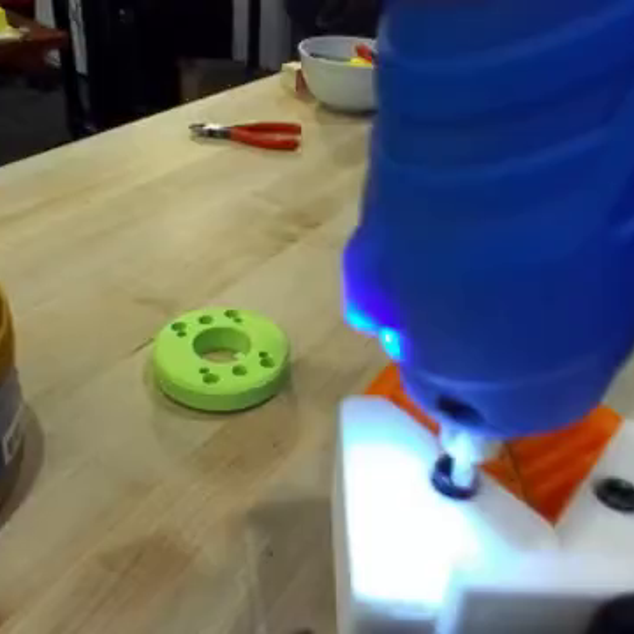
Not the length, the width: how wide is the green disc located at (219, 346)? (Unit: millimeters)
Approximately 84 mm
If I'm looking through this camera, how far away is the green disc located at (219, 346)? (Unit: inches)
Approximately 17.1 in
